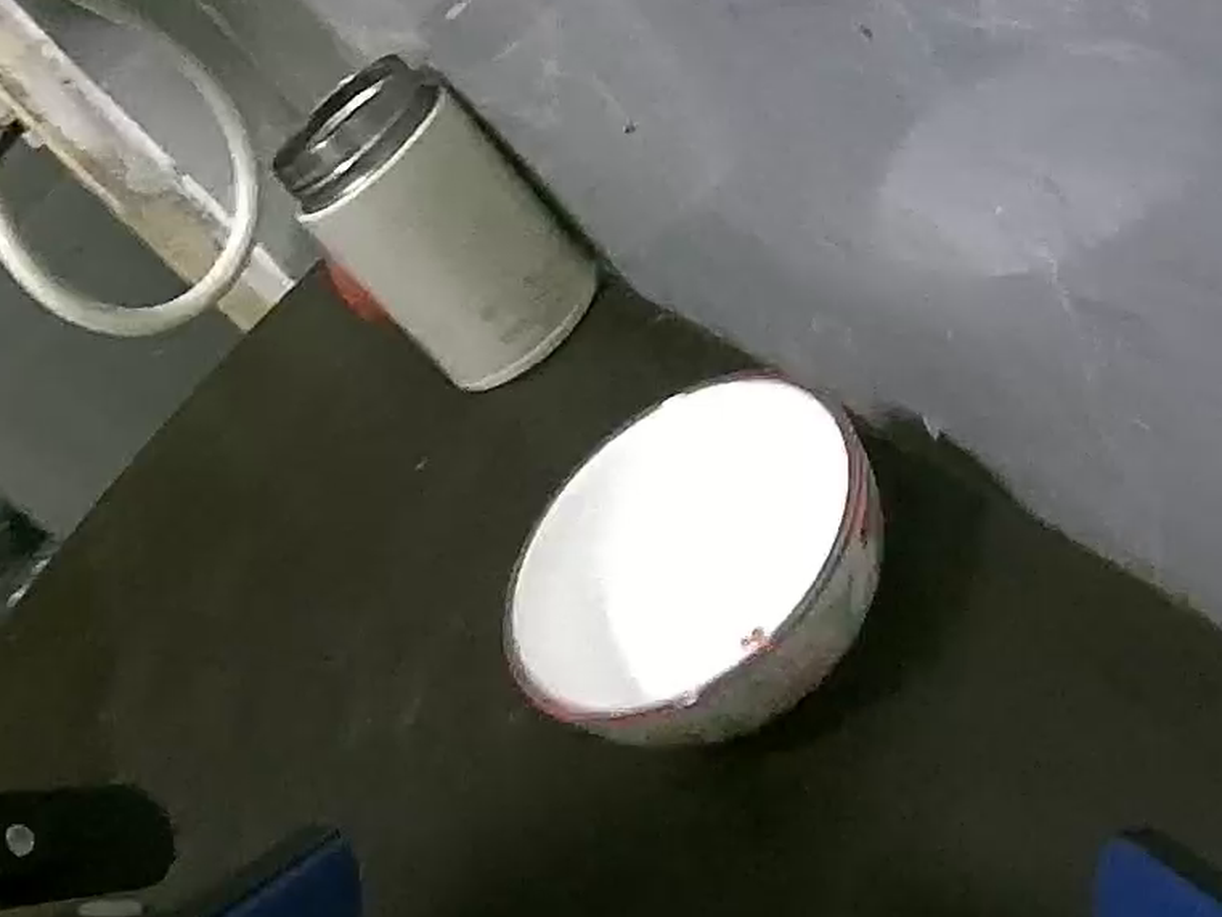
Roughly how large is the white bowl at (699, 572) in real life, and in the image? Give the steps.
Actual span ≈ 7.7 cm
Opposite edges: (615, 739), (793, 384)
Apparent span = sqrt((793 - 615)^2 + (739 - 384)^2) = 397 px
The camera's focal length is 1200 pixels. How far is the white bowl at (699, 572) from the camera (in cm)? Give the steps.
Depth = focal length * actual span / apparent span = 1200 * 7.7 / 397 = 23.3 cm
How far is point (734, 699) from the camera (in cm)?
21.0
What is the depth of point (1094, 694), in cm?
20.3
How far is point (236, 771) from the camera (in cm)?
34.1
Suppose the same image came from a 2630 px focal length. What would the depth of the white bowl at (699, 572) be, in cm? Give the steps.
Depth = focal length * actual span / apparent span = 2630 * 7.7 / 397 = 51.0 cm
